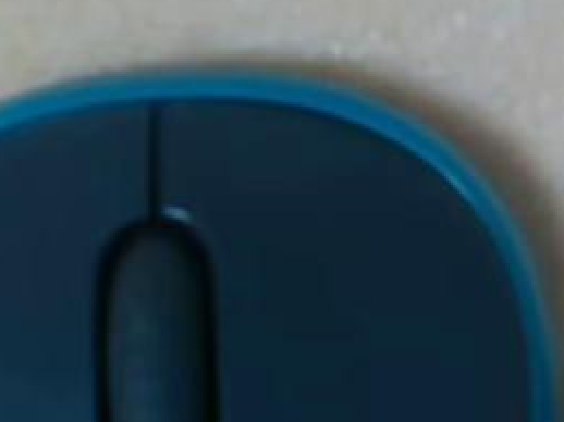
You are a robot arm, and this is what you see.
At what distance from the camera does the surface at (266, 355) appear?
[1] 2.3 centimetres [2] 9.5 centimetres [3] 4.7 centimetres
[2] 9.5 centimetres
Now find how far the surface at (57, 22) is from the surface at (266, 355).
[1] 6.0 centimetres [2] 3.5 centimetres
[2] 3.5 centimetres
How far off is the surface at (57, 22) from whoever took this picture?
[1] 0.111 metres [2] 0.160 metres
[1] 0.111 metres
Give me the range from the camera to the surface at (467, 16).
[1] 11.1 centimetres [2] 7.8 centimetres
[1] 11.1 centimetres
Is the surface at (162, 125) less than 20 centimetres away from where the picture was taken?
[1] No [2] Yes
[2] Yes
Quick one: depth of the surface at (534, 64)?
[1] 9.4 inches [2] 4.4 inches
[2] 4.4 inches
